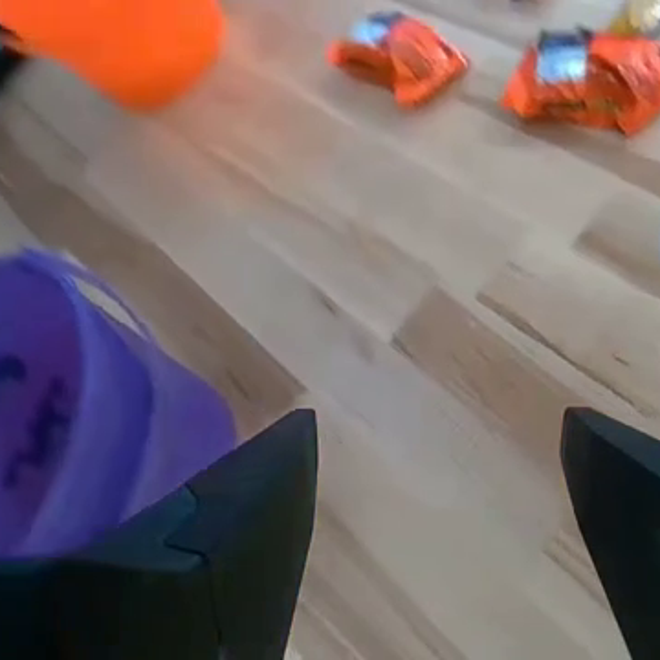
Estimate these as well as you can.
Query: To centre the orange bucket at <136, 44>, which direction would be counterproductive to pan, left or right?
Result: right
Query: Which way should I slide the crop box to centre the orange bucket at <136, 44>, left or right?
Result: left
